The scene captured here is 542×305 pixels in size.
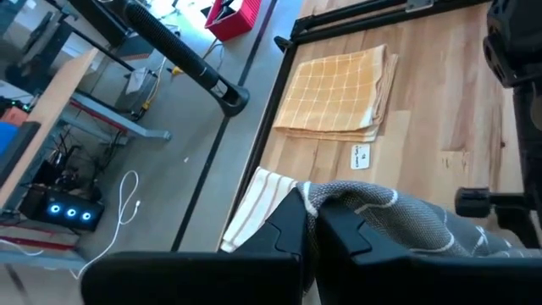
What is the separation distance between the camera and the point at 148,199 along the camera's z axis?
2240mm

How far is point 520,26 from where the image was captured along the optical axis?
0.243 m

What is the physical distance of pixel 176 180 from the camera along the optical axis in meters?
2.131

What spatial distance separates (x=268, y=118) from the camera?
683 mm

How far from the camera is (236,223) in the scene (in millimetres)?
566

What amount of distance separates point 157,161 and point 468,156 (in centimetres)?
239.3

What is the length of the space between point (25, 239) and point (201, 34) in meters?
2.590

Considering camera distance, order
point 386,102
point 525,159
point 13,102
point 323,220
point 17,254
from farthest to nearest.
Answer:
1. point 13,102
2. point 17,254
3. point 386,102
4. point 525,159
5. point 323,220

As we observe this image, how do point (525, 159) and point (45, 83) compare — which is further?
point (45, 83)

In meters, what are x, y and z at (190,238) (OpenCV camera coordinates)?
(-0.533, 0.543, 1.771)

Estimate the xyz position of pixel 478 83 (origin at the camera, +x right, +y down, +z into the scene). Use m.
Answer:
(0.336, -0.117, 0.445)

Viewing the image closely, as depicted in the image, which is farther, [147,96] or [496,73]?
[147,96]

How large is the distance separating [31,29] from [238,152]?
2.463 meters

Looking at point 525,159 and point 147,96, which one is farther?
point 147,96

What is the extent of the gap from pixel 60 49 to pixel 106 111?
98.0cm

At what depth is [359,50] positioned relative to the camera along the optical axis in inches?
24.52

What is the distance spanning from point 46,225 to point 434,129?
332.5cm

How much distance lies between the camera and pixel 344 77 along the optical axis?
600mm

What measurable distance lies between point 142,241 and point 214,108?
117.1 cm

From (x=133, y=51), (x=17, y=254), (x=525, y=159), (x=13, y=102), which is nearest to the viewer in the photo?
(x=525, y=159)

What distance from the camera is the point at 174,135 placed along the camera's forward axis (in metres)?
2.435

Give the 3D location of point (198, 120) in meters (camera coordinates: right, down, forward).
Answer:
(-0.629, -0.287, 2.313)

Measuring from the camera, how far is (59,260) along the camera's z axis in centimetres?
217.1
